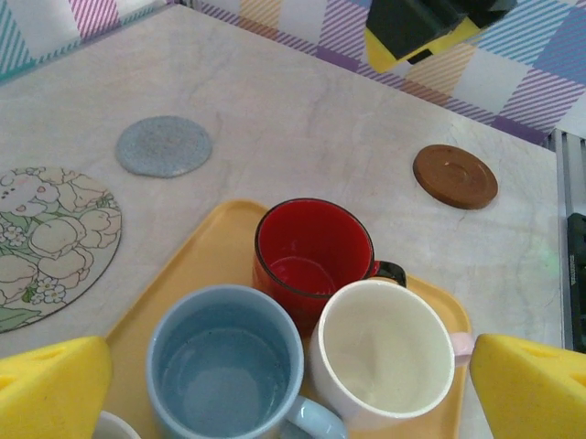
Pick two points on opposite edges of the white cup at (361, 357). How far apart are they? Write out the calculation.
True span: about 8.5 cm
Opposite edges: (313, 373), (446, 330)
Span in pixels = sqrt((446 - 313)^2 + (373 - 330)^2) = 140 px
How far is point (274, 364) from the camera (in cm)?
28.0
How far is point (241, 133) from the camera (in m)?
0.466
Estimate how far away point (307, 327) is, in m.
0.283
